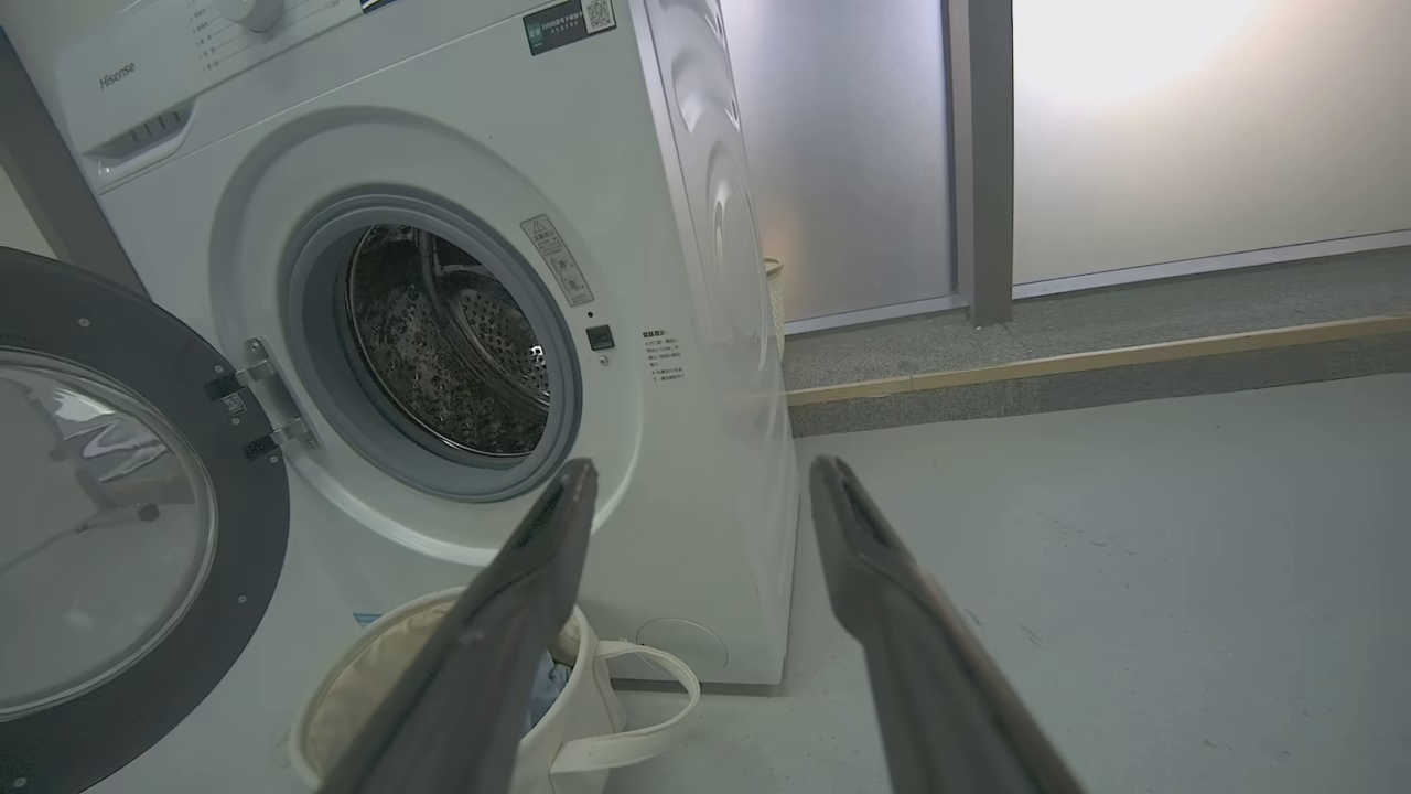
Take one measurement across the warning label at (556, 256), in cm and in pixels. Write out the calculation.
Real size ≈ 7.8 cm
Edge pixels: (532, 218), (585, 302)
Apparent size = √((585 − 532)² + (302 − 218)²) = 99 px
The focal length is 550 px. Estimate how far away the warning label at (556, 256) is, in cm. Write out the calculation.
Depth = focal length × real size ÷ apparent size = 550 × 7.8 ÷ 99 = 43.3 cm
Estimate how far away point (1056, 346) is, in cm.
98.4
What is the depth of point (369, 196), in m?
0.46
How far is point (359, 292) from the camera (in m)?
0.61
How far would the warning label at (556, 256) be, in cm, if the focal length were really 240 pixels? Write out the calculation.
Depth = focal length × real size ÷ apparent size = 240 × 7.8 ÷ 99 = 18.9 cm
